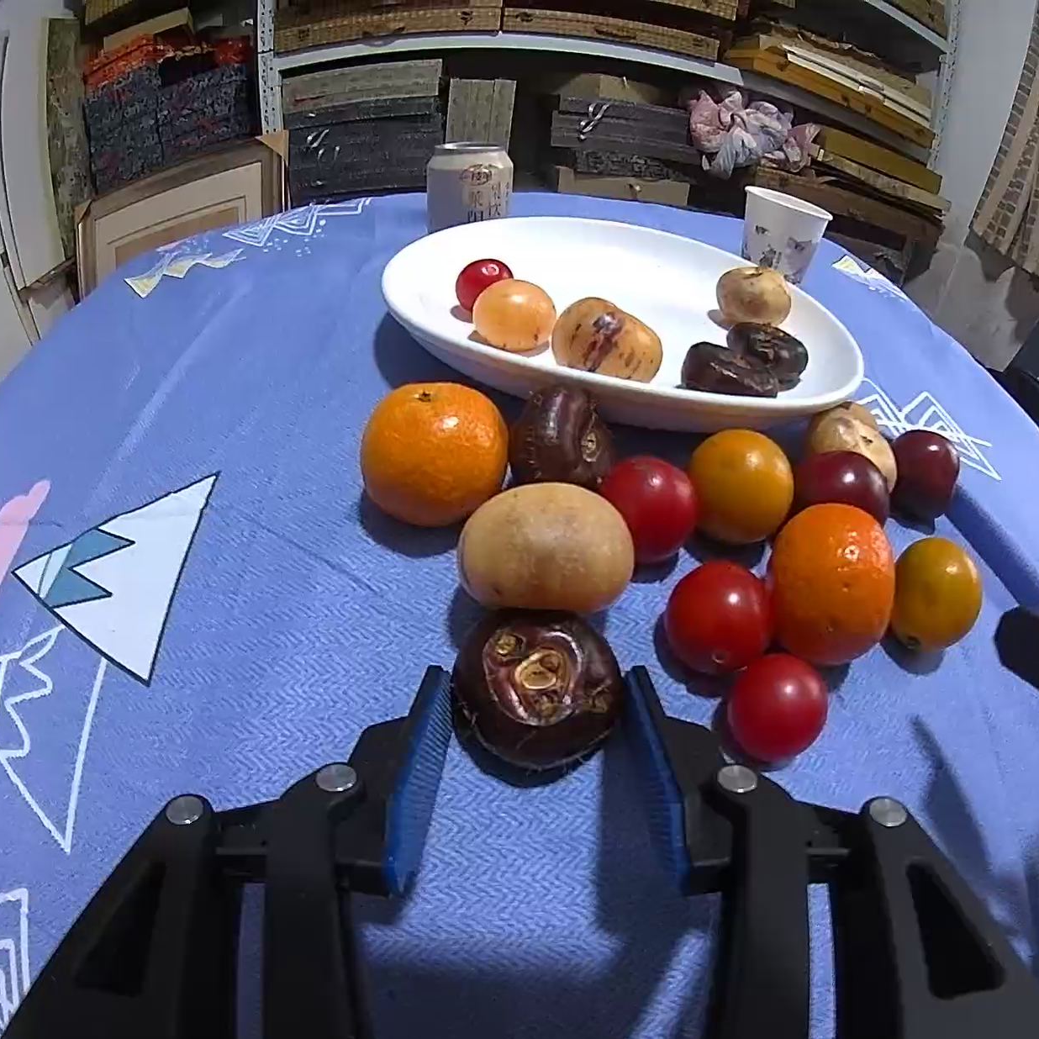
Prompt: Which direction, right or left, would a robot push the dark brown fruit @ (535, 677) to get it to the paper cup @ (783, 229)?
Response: right

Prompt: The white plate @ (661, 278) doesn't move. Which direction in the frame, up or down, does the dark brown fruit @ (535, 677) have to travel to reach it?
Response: up

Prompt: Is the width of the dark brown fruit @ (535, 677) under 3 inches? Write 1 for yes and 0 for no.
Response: 1

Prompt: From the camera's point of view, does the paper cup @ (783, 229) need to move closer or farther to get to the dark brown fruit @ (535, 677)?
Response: closer

